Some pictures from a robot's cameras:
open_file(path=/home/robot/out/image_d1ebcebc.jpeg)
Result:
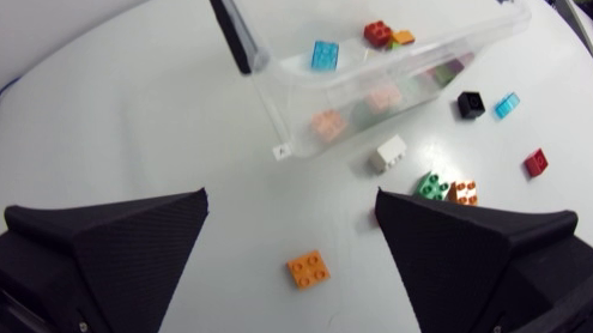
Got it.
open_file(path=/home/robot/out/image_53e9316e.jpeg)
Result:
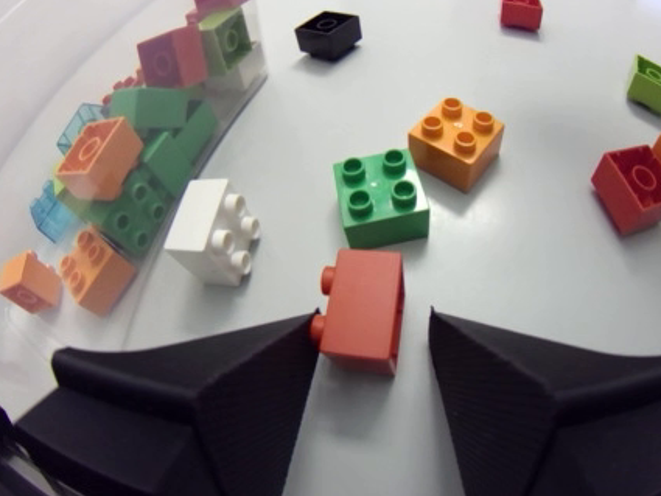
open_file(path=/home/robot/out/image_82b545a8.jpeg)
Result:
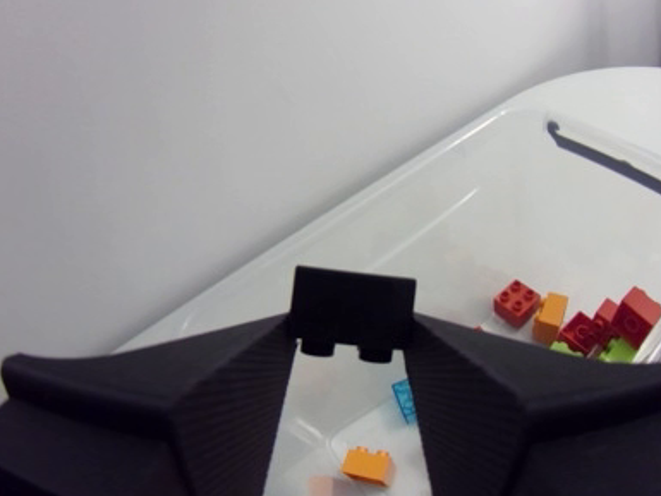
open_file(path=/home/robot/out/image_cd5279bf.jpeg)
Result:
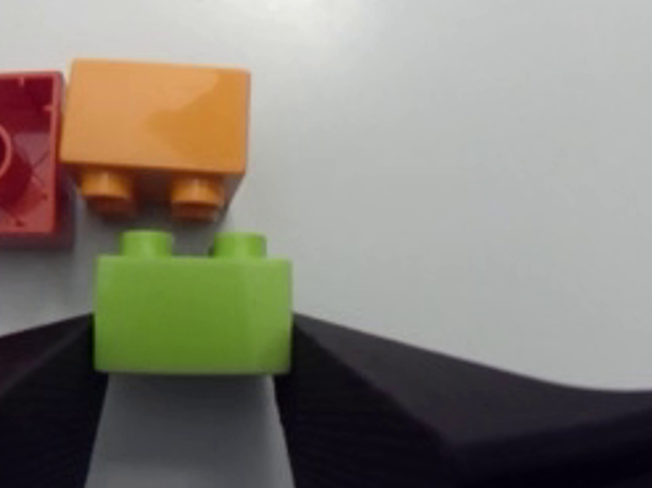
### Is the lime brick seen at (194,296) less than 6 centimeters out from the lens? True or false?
False

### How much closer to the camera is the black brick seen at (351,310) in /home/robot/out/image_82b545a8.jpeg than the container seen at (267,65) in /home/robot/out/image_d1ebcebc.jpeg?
3 centimeters

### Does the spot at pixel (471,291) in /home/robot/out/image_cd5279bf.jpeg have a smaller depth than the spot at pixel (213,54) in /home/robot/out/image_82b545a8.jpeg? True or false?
True

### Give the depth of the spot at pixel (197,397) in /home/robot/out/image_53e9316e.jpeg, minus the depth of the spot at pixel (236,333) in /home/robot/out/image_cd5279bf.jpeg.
-5 centimeters

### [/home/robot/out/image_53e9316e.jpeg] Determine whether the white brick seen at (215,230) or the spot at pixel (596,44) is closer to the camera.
The white brick seen at (215,230)

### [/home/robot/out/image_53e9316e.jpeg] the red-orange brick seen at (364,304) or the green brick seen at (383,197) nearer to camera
The red-orange brick

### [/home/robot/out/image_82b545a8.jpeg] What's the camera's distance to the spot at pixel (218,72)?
37 centimeters

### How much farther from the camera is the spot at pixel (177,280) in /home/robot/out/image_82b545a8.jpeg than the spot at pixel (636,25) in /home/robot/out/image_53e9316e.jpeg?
28 centimeters

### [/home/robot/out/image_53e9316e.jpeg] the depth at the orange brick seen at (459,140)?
13 centimeters

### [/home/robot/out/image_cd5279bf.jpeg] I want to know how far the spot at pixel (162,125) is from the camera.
10 centimeters

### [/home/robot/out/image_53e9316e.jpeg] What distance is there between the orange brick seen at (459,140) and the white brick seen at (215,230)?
10 centimeters

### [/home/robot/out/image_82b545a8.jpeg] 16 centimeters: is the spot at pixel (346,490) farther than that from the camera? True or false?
True

